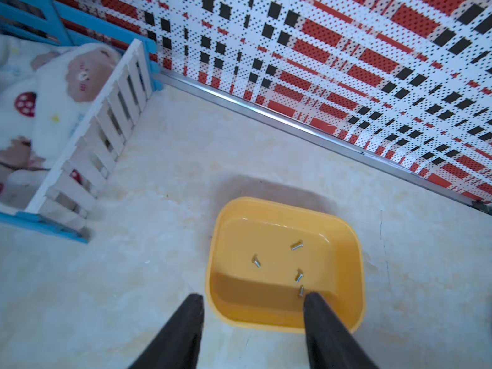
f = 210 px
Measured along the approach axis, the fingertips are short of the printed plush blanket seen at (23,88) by 24 cm.
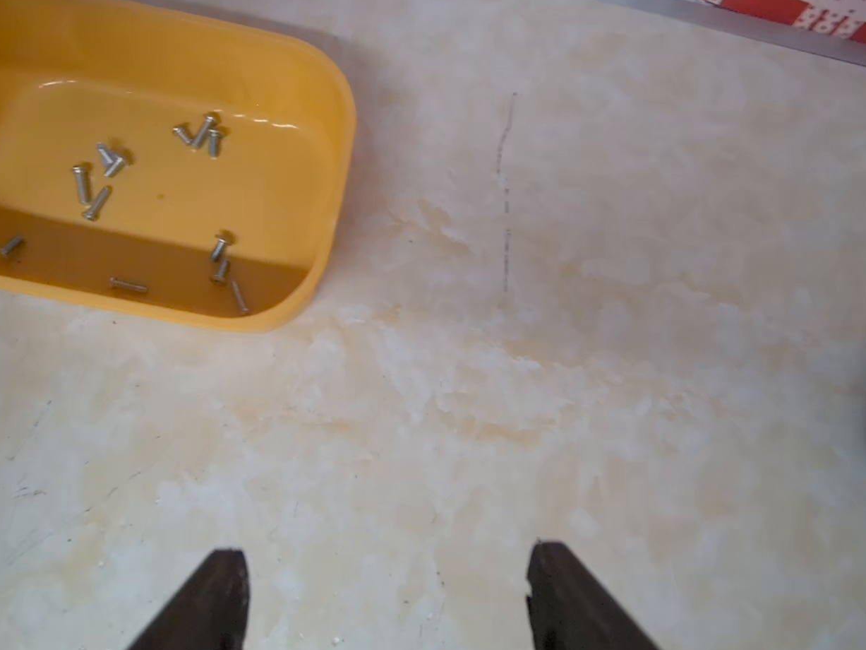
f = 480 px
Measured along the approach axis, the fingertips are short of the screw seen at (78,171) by 25 cm.
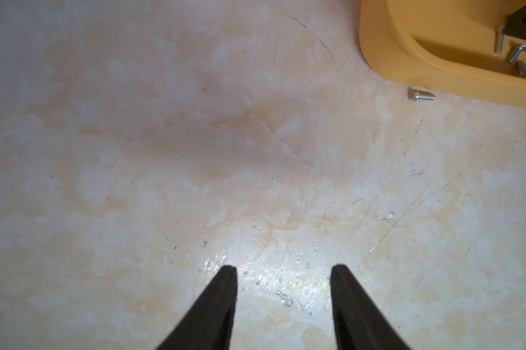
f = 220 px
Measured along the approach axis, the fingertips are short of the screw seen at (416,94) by 14 cm.
